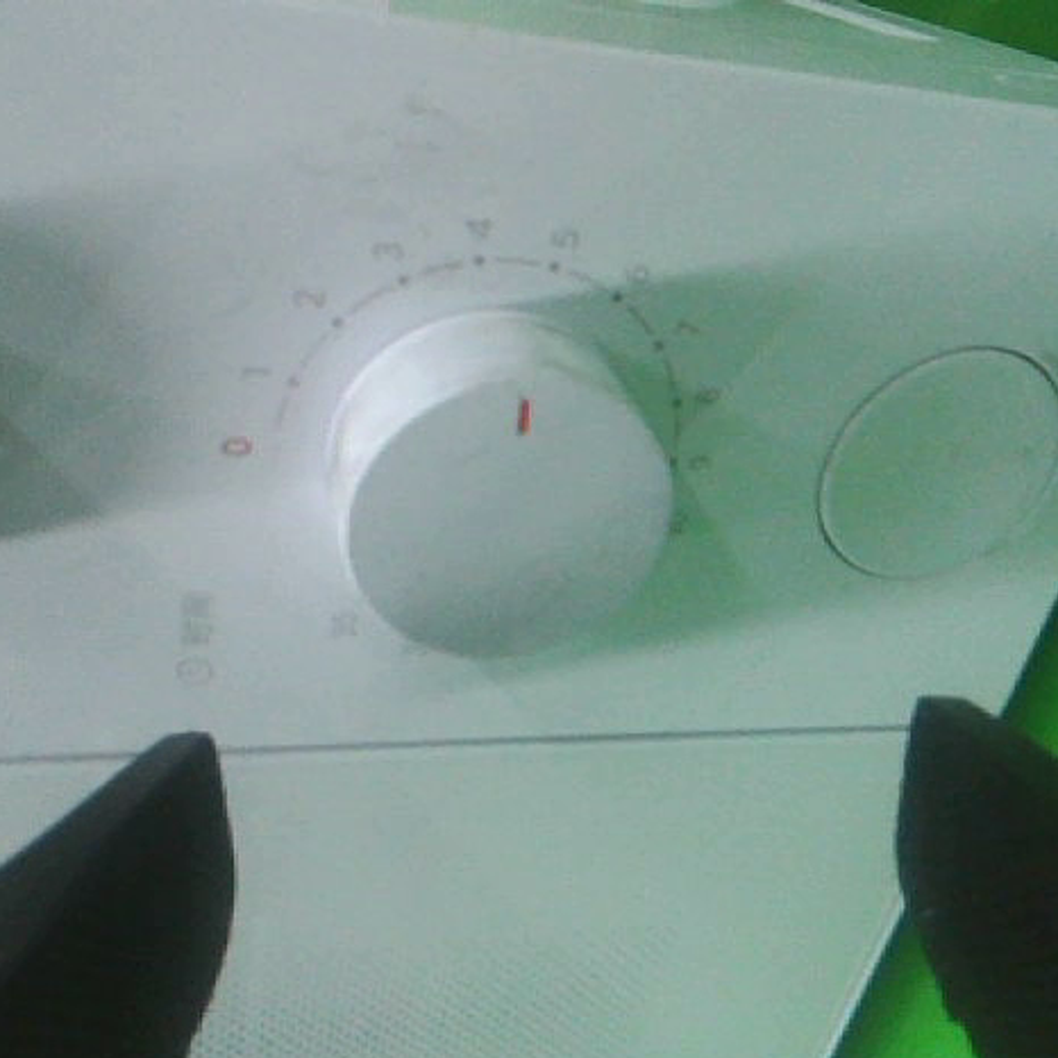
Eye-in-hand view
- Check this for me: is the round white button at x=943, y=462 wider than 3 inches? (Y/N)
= N
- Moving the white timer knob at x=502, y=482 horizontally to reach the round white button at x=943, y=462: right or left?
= right
